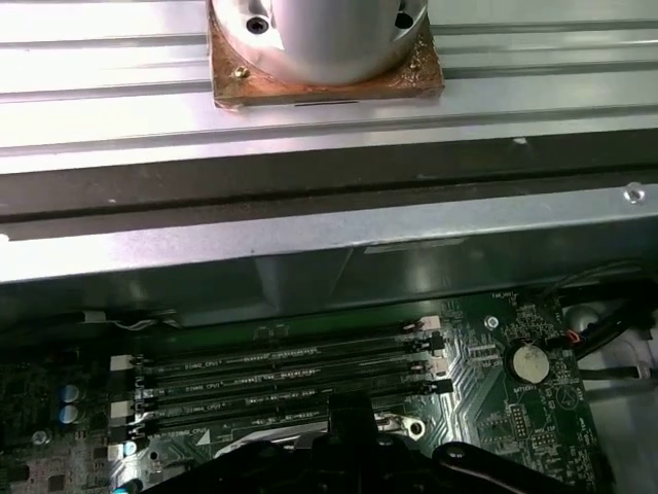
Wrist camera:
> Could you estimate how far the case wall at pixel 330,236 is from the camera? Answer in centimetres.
7.0
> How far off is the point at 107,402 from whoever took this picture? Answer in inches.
7.6
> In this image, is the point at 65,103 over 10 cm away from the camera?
yep
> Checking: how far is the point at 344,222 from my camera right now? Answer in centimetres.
7.1
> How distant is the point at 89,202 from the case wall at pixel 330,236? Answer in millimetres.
40
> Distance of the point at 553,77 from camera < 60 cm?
yep
